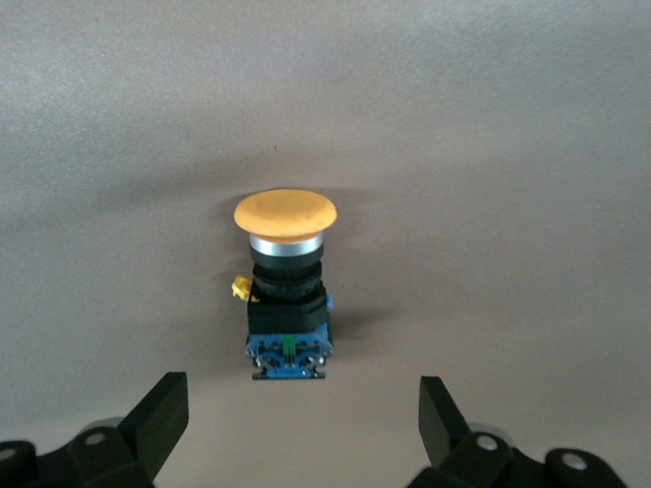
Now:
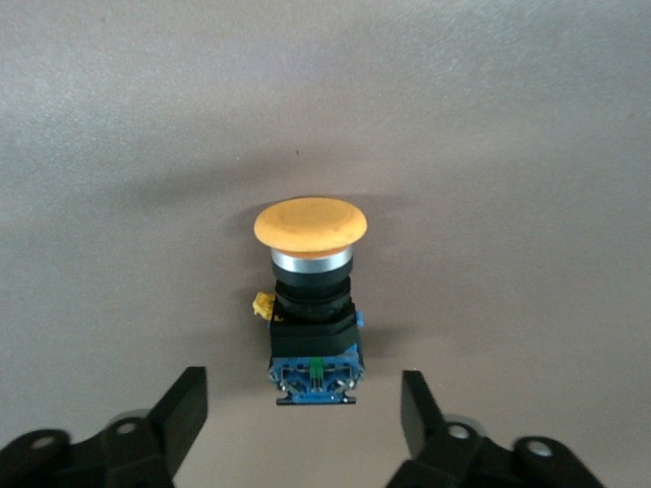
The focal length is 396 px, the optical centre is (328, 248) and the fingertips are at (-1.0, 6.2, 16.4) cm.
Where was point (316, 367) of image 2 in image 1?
[289, 344]
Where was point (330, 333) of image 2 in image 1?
[302, 313]
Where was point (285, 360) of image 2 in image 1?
[260, 337]
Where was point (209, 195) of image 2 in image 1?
[192, 185]
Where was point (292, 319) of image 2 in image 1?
[268, 299]
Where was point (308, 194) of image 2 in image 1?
[284, 186]
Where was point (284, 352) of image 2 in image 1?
[260, 329]
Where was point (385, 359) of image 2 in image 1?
[353, 339]
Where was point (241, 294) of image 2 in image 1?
[221, 277]
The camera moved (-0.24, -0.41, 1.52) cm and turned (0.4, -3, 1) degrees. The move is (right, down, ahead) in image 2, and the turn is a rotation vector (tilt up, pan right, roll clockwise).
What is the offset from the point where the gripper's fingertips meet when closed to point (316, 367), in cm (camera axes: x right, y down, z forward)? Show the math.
In image 1: (289, 344)
Lens distortion: small
Corrected for the turn = (289, 344) rotated by (-0.4, 3, -1) degrees = (311, 347)
Disparity in y = 347 - 367 = -20 px
Pixels from centre = 347 - 248 = 99 px
Depth = (focal length * move down - pixels from centre * move ahead) / disparity = (396 * (-0.41) - 99 * 1.52) / (-20) = (-162.36 - 150.48) / (-20) = -312.84 / (-20) = 15.6 cm
Right of the camera = (x - centre x) * depth / focal length = (316 - 328) * 15.6 / 396 = -0.5 cm
Down from the camera = (y - centre y) * depth / focal length = (367 - 248) * 15.6 / 396 = 4.7 cm
Offset = (right, down, depth) - fingertips = (-0.5, 4.7, 15.6) - (-1.0, 6.2, 16.4) = (0.5, -1.5, -0.8) cm
Between the fingers? maybe
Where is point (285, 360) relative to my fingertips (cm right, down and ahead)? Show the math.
In image 1: (260, 337)
Lens distortion: small
Corrected for the turn = (260, 337) rotated by (-0.4, 3, -1) degrees = (283, 340)
Disparity in y = 340 - 360 = -20 px
Pixels from centre = 340 - 248 = 92 px
Depth = (focal length * move down - pixels from centre * move ahead) / disparity = (396 * (-0.41) - 92 * 1.52) / (-20) = (-162.36 - 139.84) / (-20) = -302.2 / (-20) = 15.1 cm
Right of the camera = (x - centre x) * depth / focal length = (285 - 328) * 15.1 / 396 = -1.6 cm
Down from the camera = (y - centre y) * depth / focal length = (360 - 248) * 15.1 / 396 = 4.3 cm
Offset = (right, down, depth) - fingertips = (-1.6, 4.3, 15.1) - (-1.0, 6.2, 16.4) = (-0.6, -1.9, -1.3) cm
Between the fingers? no
